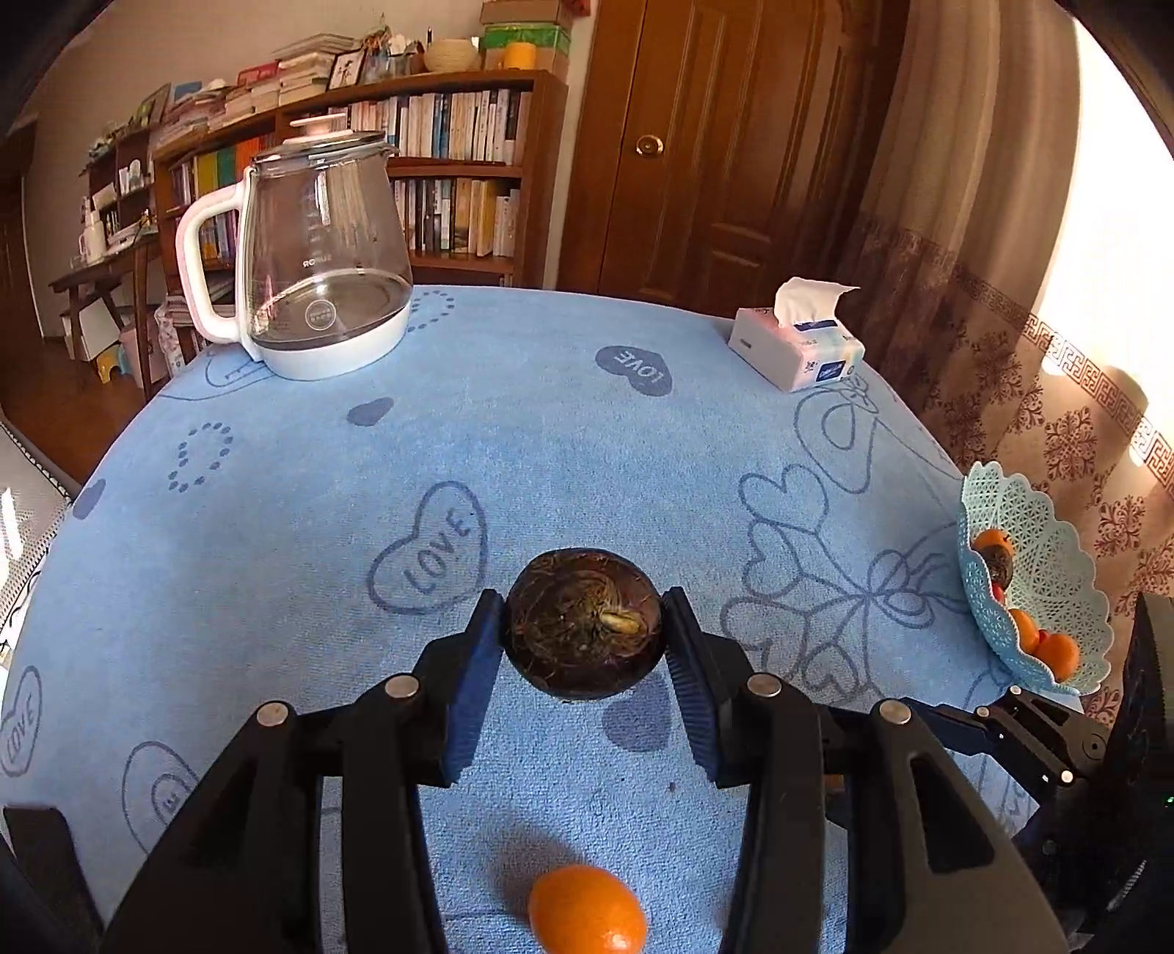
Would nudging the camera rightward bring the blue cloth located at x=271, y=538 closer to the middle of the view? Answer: no
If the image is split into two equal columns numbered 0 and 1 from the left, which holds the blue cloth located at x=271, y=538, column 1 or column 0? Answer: column 0
